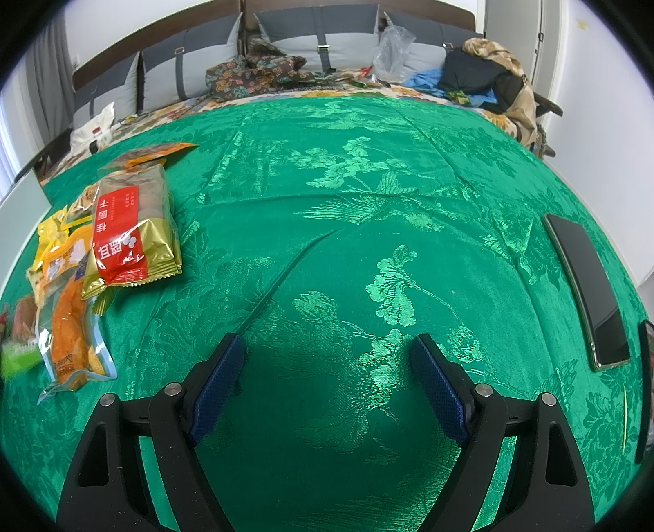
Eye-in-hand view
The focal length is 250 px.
how far away is the spot at pixel column 128, row 287 from the camera in this shot
Answer in millimetres. Tell me briefly.
=> 138 mm.
I'd like to know the distance between the spot at pixel column 341, row 207 and the spot at pixel column 249, row 407. Answer in millimetres. Tell me briefly.
=> About 141 mm.
Let me know the depth of the spot at pixel column 461, row 310. Answer in millimetres. Tell me briefly.
=> Estimated at 126 mm.
Between the spot at pixel column 249, row 407 and the spot at pixel column 135, row 289, which is further from where the shot was taken? Tell me briefly.
=> That would be the spot at pixel column 135, row 289.
depth of the spot at pixel column 182, row 123
Answer in millimetres. Tell me briefly.
=> It's about 356 mm away.
Between the spot at pixel column 211, row 403 and the spot at pixel column 461, row 310, how far is it? Answer in millimetres. Tell me briefly.
=> I'd say 129 mm.
Tell me if the spot at pixel column 341, row 207 is beyond 140 mm from the camera. (yes/no)
=> yes
Checking: how far is the spot at pixel column 182, row 123 from the spot at pixel column 135, row 289? Answer in millimetres. Tell me briefly.
=> They're about 389 mm apart.
